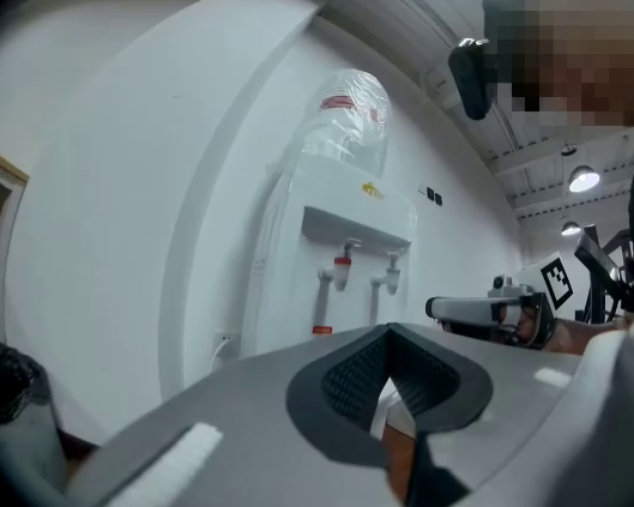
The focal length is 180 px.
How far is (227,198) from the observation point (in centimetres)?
61.2

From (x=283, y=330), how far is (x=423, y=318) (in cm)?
109.0

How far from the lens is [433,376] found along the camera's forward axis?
0.202 ft

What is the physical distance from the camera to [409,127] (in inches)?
45.79

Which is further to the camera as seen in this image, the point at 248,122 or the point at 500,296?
the point at 248,122

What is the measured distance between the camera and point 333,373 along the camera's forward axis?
0.214ft

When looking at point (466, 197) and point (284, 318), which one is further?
point (466, 197)

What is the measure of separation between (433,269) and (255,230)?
1.12 m

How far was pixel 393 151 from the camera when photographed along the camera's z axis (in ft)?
3.40

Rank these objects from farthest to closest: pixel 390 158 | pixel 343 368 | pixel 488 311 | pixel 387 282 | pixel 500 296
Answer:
pixel 390 158 → pixel 387 282 → pixel 500 296 → pixel 488 311 → pixel 343 368

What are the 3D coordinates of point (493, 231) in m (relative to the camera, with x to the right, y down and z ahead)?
(2.425, -0.250, 1.796)

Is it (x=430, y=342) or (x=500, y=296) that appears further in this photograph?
(x=500, y=296)

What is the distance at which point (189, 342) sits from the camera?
0.52 m

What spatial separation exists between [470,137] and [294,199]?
3.17 metres

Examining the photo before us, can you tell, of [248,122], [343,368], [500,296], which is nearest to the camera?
[343,368]

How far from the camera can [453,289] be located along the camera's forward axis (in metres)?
1.18

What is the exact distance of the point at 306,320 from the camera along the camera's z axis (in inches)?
10.90

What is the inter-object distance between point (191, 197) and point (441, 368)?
52.0 cm

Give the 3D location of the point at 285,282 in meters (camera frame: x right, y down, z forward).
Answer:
(-0.042, 0.039, 0.242)

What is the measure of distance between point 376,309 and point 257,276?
0.25 metres

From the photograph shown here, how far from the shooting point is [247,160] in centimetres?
64.7

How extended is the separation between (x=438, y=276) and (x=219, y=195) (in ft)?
4.44

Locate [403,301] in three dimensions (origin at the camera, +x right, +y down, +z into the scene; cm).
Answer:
(17.8, 10.4, 34.7)
